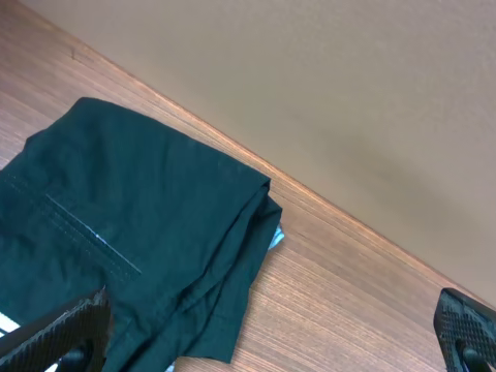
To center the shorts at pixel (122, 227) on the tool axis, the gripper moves 6 inches left and 5 inches down.
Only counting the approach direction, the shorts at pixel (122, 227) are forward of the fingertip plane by 9 inches.
